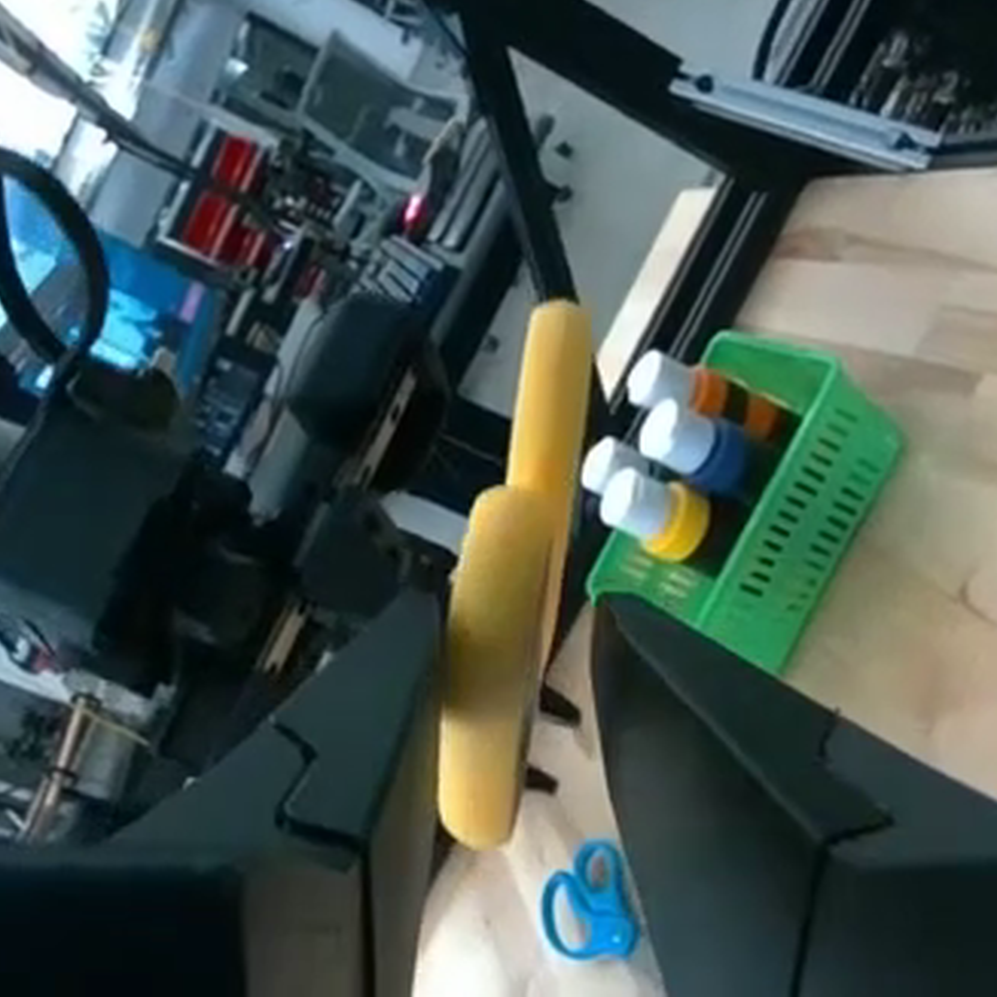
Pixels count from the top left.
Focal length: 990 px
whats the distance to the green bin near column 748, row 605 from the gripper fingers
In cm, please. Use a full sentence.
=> The Euclidean distance from the gripper fingertips to the green bin is 34.3 centimeters.
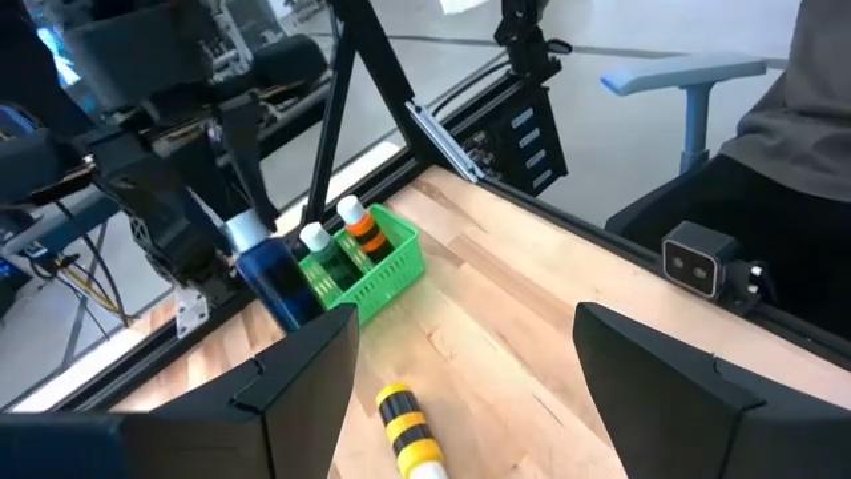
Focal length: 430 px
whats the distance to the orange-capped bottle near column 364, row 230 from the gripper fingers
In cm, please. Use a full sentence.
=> The Euclidean distance from the gripper fingertips to the orange-capped bottle near column 364, row 230 is 40.4 centimeters.
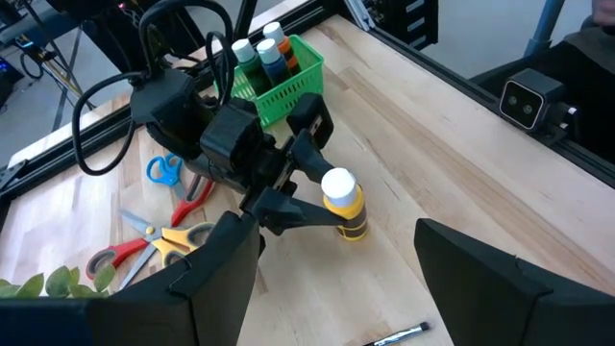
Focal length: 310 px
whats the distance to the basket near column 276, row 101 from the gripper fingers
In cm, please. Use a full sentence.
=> The Euclidean distance from the gripper fingertips to the basket is 36.1 centimeters.
